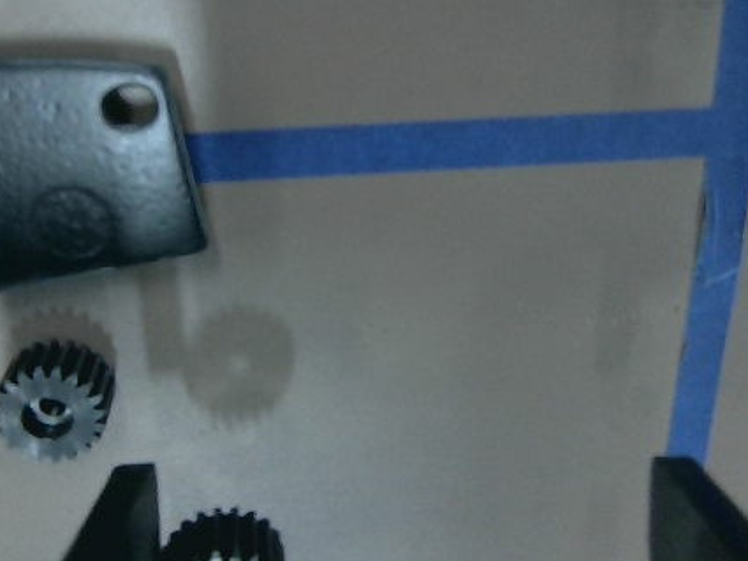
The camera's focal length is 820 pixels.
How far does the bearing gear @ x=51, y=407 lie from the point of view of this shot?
15.9 cm
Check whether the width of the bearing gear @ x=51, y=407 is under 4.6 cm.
yes
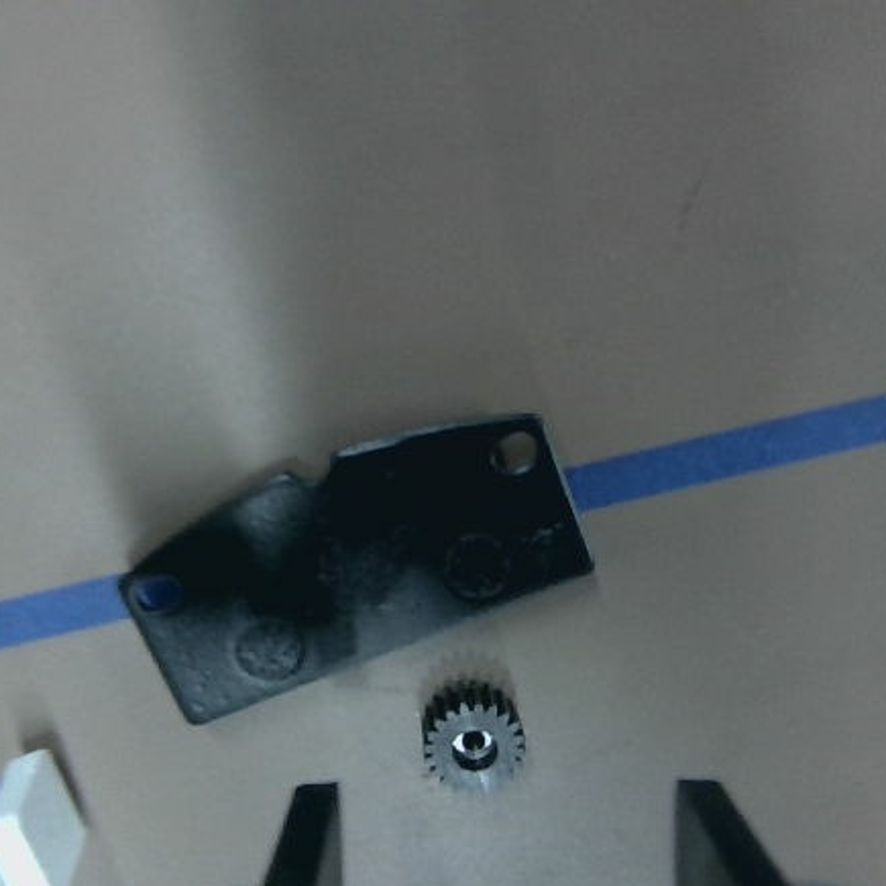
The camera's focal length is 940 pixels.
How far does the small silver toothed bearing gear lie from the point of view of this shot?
20.1 cm
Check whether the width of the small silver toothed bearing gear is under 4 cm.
yes
